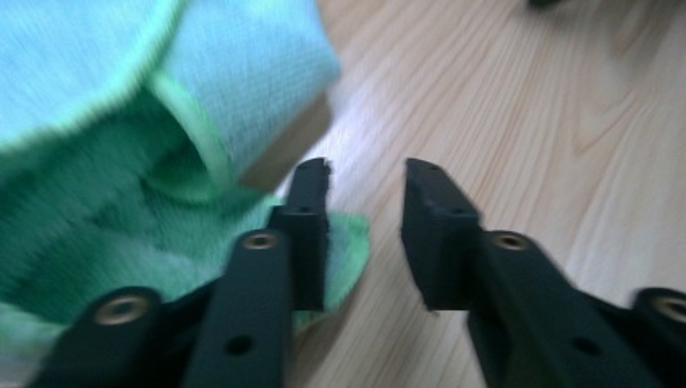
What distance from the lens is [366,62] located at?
158mm

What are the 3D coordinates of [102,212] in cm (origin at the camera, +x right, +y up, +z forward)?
(-6.6, -0.5, 9.6)

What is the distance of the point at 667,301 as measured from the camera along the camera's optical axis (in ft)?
0.202

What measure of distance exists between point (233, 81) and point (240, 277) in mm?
70

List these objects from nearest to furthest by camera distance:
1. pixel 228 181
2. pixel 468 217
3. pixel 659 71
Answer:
pixel 468 217, pixel 228 181, pixel 659 71

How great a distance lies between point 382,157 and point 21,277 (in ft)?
0.372

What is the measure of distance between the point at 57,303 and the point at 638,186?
21.1 centimetres

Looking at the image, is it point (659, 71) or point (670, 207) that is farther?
point (659, 71)

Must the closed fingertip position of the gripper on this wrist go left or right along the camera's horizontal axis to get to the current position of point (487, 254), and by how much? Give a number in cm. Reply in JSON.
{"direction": "right", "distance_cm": 2.0}

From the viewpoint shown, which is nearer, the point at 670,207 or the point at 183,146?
the point at 183,146

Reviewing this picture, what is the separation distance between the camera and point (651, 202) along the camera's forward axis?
0.484 ft

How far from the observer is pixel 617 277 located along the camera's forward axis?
0.430ft

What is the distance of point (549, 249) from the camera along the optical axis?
0.132 metres

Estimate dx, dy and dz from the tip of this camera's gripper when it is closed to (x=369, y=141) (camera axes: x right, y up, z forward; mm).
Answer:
(1, 23, 30)

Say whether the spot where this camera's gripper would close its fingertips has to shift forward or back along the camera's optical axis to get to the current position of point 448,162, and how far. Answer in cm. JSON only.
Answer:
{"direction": "forward", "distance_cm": 3.0}

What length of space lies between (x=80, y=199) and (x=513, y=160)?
0.152 metres

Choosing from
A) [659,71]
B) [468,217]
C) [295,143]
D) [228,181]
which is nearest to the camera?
[468,217]

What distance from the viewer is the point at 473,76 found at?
164mm

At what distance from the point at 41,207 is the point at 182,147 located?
3.8cm

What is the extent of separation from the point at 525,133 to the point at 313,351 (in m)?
0.125

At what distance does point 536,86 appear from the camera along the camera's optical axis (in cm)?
16.8

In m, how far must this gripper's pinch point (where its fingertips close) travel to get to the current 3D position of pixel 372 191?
0.021

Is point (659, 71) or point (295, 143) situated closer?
point (295, 143)

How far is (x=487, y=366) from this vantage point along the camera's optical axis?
2.76 inches

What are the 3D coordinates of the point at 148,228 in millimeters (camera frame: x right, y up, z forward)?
(-56, -10, 100)

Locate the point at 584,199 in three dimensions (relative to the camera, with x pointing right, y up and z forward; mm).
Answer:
(100, -2, 144)

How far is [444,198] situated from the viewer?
84mm
